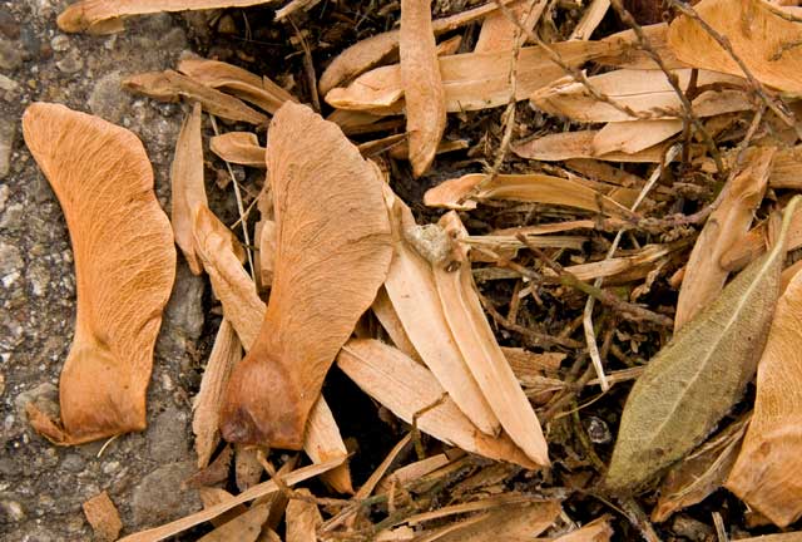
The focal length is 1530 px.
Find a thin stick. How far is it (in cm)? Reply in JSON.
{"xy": [600, 280], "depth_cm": 17.3}
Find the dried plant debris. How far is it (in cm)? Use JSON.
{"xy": [308, 276], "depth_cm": 16.9}
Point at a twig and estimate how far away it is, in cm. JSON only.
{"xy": [238, 207], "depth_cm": 18.2}
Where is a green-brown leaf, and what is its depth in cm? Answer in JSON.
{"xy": [697, 374], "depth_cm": 16.4}
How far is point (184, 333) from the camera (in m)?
0.177
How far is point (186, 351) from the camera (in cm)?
17.7
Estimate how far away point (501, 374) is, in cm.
16.8
